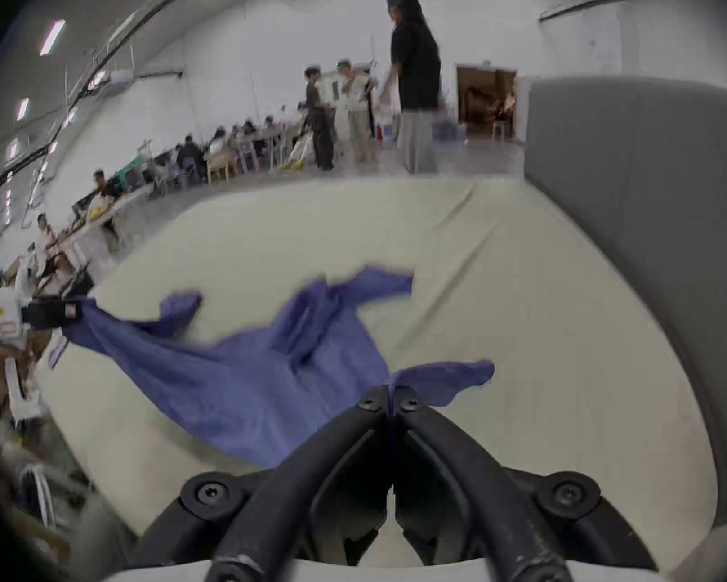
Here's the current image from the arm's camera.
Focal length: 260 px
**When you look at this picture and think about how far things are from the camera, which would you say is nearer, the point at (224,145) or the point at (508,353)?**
point at (508,353)

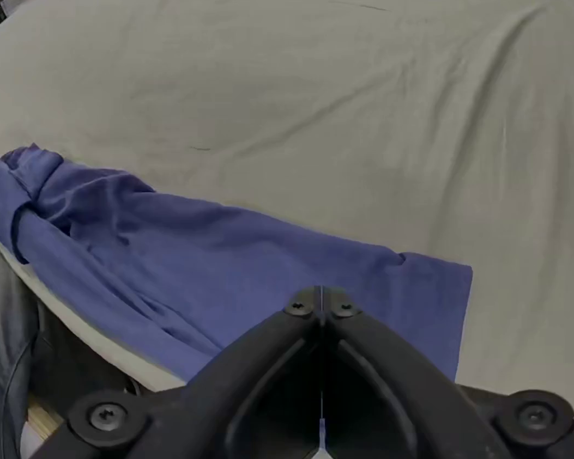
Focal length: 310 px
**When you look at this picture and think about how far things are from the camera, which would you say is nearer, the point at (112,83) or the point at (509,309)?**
point at (509,309)

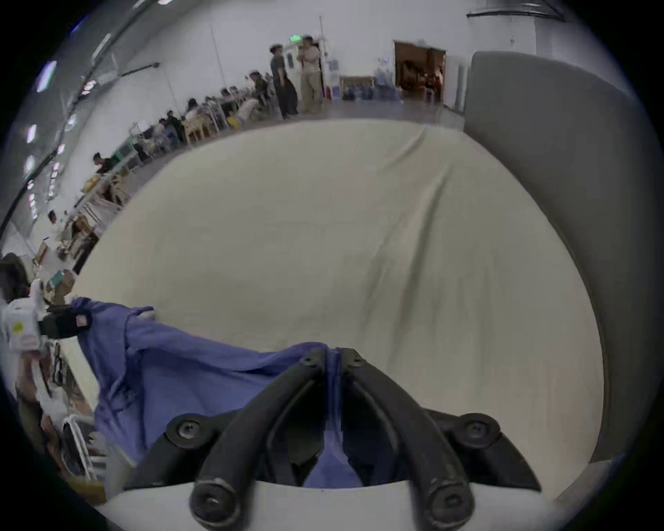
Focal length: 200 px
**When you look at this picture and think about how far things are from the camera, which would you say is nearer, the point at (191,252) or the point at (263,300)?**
point at (263,300)

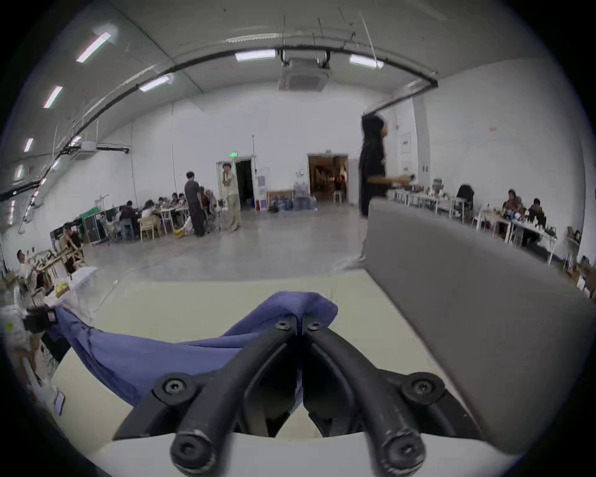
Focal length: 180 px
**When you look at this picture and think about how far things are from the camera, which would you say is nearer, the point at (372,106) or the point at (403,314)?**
point at (403,314)

